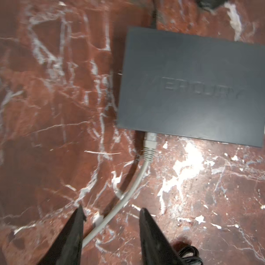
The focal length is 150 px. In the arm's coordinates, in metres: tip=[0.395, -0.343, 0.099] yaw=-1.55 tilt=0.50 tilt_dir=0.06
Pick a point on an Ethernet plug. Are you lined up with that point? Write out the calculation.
Ethernet plug: pixel (149, 146)
Going straight down, the gripper lands at: (111, 179)
Gap right in the image: about 0.043 m
Gap up in the image: about 0.038 m
Image right, in the arm's axes = (cos(yaw), sin(yaw)) = (cos(-1.55), sin(-1.55)) = (0.021, -1.000)
Image up, in the arm's axes = (-sin(yaw), cos(yaw)) = (1.000, 0.021)
Move = gap right * image right + gap up * image up = 0.043 * (0.021, -1.000) + 0.038 * (1.000, 0.021) = (0.039, -0.042) m
Goal = tip + move = (0.395, -0.343) + (0.039, -0.042) = (0.434, -0.385) m
Distance to move = sqrt(0.039^2 + (-0.042)^2) = 0.057 m
Lined up (within 0.02 m)? 0.057 >= 0.02, so no
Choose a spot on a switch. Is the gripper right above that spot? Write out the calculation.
Switch: pixel (194, 87)
Going straight down, the gripper lands at: (111, 179)
Gap right in the image: about 0.088 m
Gap up in the image: about 0.098 m
Image right, in the arm's axes = (cos(yaw), sin(yaw)) = (cos(-1.55), sin(-1.55)) = (0.021, -1.000)
Image up, in the arm's axes = (-sin(yaw), cos(yaw)) = (1.000, 0.021)
Move = gap right * image right + gap up * image up = 0.088 * (0.021, -1.000) + 0.098 * (1.000, 0.021) = (0.100, -0.086) m
Goal = tip + move = (0.395, -0.343) + (0.100, -0.086) = (0.495, -0.429) m
Distance to move = sqrt(0.100^2 + (-0.086)^2) = 0.132 m
Lined up (within 0.02 m)? 0.132 >= 0.02, so no
